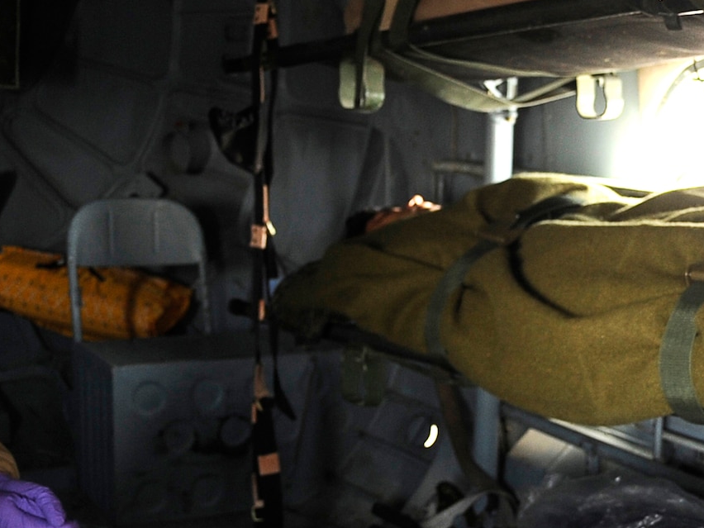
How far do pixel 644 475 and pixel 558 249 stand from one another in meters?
1.06

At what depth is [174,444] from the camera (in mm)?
4633

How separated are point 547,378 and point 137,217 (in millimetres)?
2799

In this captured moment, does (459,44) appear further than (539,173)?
No

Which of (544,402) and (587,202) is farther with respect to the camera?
(587,202)

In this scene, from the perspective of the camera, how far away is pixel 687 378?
2.22 metres

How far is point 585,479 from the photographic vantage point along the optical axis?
10.8 ft

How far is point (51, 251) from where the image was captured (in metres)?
6.26

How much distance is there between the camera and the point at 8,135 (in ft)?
20.2

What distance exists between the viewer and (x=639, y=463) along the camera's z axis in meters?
3.55

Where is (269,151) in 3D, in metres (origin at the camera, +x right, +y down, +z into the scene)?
(-0.24, -0.33, 3.65)

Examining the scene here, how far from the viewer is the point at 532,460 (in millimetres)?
4135

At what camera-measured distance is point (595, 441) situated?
371 centimetres

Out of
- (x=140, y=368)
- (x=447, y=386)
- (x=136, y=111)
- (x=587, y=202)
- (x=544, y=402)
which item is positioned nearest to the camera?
(x=544, y=402)

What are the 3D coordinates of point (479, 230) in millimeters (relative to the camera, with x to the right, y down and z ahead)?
(335, -86, 3141)

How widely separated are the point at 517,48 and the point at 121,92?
11.5 ft

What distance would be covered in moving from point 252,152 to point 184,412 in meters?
1.23

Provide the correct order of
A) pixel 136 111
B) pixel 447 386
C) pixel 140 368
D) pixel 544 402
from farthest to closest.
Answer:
pixel 136 111, pixel 140 368, pixel 447 386, pixel 544 402

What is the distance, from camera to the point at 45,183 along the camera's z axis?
6247 millimetres

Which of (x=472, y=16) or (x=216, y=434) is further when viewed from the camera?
(x=216, y=434)

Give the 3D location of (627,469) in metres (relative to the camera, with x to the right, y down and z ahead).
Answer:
(0.85, 0.63, 3.61)

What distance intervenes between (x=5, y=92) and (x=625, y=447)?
3.76 metres

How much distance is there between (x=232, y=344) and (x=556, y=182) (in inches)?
73.4
